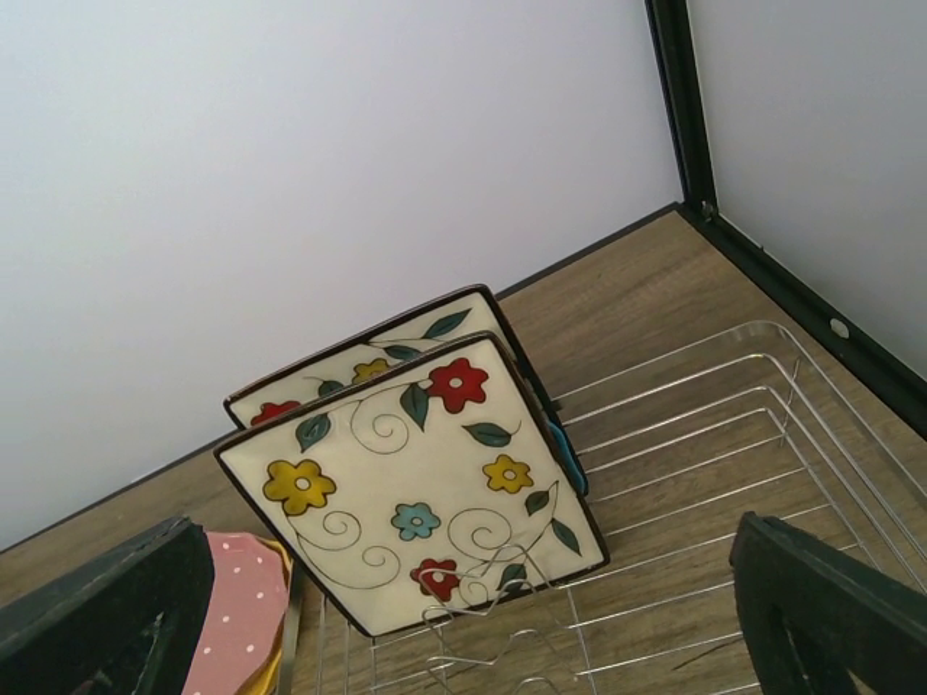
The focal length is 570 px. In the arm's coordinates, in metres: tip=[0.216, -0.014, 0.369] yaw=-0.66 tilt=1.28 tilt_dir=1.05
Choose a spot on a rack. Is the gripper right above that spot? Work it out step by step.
Rack: pixel (729, 426)
Going straight down, the gripper lands: below the picture
Offset right in the picture ≈ 0.082 m
Offset up in the picture ≈ 0.257 m
Picture right, in the arm's axes = (cos(yaw), sin(yaw)) = (cos(-0.66), sin(-0.66)) = (0.790, -0.613)
Picture up, in the arm's axes = (-sin(yaw), cos(yaw)) = (0.613, 0.790)
Move = offset right × picture right + offset up × picture up = 0.082 × (0.790, -0.613) + 0.257 × (0.613, 0.790) = (0.222, 0.153) m
New position = tip + move = (0.216, -0.014) + (0.222, 0.153) = (0.438, 0.139) m
Distance to move = √(0.222² + 0.153²) = 0.270 m
Lined up (within 0.02 m)? 0.270 ≥ 0.02, so no
